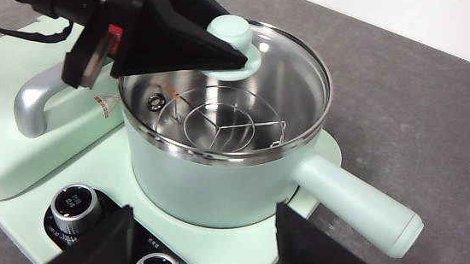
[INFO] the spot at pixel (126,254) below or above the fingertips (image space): below
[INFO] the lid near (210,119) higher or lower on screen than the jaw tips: higher
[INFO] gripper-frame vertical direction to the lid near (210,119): down
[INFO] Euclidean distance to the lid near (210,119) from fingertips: 8 in
